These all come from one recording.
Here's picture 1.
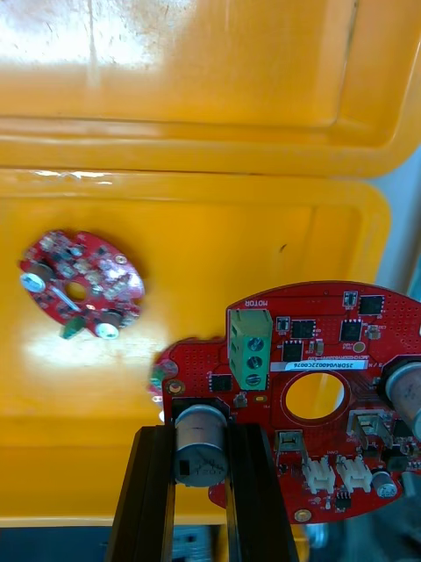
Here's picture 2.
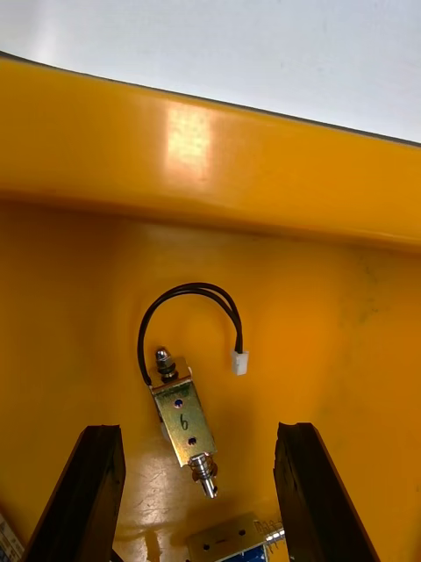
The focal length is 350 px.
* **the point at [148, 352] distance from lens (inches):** 5
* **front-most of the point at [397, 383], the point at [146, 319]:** point at [146, 319]
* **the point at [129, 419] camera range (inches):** 5
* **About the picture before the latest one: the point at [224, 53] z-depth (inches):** 8
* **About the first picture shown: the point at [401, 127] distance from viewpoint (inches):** 6
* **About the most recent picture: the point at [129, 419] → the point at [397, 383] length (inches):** 4
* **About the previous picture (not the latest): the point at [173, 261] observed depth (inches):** 10
